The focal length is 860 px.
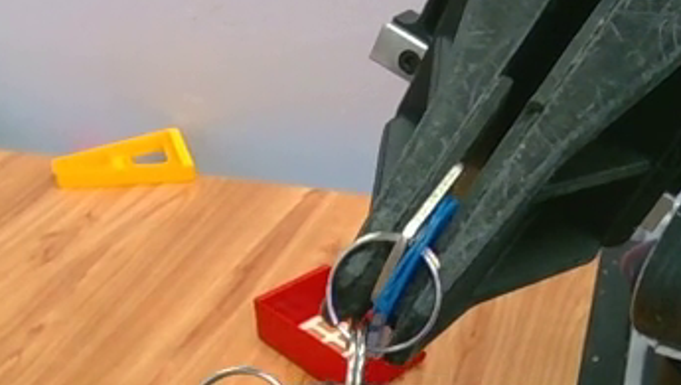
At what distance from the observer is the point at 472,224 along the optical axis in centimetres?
13.6

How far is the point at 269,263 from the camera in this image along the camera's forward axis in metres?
0.664

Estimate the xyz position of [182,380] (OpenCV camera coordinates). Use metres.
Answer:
(-0.101, 0.120, 0.536)

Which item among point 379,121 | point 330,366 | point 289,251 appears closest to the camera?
point 330,366

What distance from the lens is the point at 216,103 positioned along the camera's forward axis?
84.8 cm

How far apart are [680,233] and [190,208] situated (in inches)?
17.90

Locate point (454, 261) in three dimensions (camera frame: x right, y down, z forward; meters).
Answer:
(0.018, 0.011, 0.134)

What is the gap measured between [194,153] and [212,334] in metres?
0.335

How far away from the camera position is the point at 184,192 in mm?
782

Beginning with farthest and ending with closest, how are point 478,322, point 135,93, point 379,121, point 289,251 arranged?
point 135,93 > point 379,121 > point 289,251 > point 478,322

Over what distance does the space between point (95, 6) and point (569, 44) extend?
0.765 metres

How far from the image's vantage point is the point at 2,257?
0.685 meters

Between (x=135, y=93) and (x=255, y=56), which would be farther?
(x=135, y=93)

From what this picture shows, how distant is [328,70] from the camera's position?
794mm

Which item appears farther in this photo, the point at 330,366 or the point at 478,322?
the point at 478,322

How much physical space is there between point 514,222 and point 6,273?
0.601m

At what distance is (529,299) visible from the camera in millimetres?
610

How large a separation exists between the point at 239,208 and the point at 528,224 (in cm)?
59.5

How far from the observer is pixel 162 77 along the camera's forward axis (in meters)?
0.857

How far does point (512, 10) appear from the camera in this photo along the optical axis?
0.149m

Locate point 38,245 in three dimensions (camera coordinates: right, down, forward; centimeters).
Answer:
(-24.7, 4.5, 70.2)

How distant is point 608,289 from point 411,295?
522 millimetres
